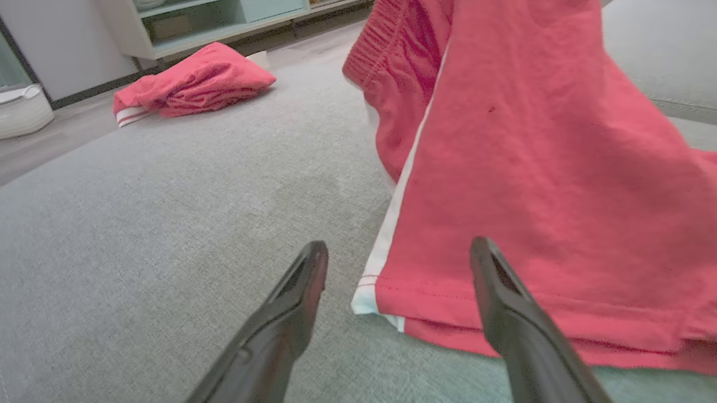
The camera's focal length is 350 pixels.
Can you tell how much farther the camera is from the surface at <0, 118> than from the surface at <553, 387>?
about 147.1 cm

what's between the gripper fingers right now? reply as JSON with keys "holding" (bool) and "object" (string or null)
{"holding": false, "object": null}

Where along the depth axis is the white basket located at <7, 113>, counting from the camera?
about 152.7 cm

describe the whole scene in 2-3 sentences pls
Two dark gripper fingers reach in over a grey fabric-like surface, with a red cloth item with white trim on the right. Another bunched-up red cloth with white stripes lies farther back on the left. Behind it are a wood-look floor, a white container at the left edge and a pale shelving unit.

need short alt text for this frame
Open gripper near red fabric on a grey surface

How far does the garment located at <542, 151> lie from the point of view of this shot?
about 15.4 cm

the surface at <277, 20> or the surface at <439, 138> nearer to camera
the surface at <439, 138>

